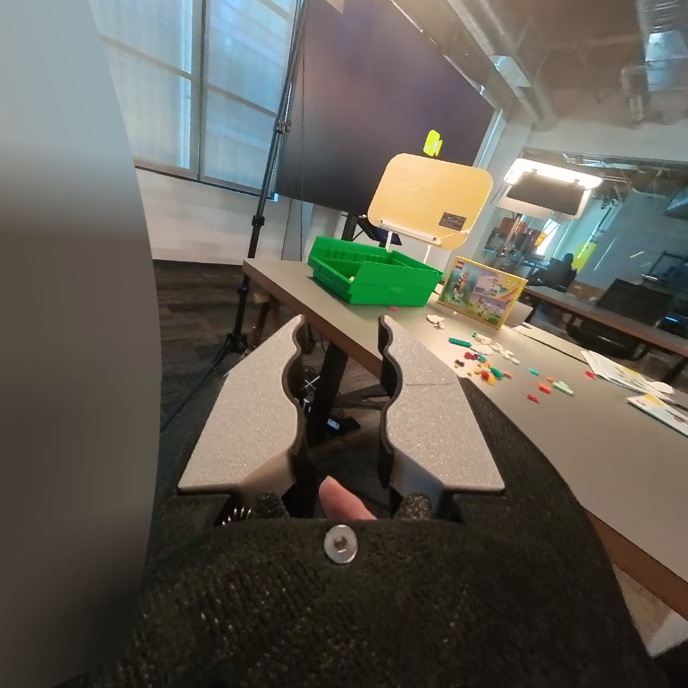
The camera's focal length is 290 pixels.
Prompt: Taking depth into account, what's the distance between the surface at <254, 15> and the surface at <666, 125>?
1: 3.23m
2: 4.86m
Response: 2

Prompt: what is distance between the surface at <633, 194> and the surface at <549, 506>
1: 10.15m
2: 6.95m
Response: 2

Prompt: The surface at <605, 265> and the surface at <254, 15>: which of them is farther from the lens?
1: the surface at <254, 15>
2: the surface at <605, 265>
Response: 2

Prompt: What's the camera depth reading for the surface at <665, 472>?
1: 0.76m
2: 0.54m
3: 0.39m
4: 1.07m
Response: 3

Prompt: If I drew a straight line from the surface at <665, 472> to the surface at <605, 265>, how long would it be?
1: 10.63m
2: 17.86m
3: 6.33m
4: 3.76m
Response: 3

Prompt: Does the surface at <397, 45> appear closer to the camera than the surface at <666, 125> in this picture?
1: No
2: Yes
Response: 2

